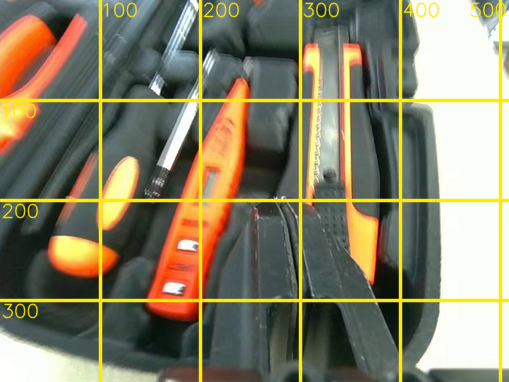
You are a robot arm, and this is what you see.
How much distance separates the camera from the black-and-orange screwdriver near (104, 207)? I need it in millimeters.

111

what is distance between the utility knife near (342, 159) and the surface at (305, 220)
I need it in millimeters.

49

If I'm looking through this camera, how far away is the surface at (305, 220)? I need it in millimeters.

80

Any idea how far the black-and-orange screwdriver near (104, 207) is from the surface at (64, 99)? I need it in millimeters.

60

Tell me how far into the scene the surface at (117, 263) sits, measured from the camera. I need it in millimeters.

114

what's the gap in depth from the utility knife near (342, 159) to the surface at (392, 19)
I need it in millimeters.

37

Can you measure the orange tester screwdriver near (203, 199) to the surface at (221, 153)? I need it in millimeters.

22

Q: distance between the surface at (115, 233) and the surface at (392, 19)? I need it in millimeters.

162

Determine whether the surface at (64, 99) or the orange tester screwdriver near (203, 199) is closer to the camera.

orange tester screwdriver near (203, 199)

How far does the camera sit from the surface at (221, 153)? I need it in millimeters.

124

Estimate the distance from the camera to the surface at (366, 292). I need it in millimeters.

63

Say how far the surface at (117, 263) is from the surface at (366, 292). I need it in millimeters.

89

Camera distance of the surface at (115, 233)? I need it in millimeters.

110

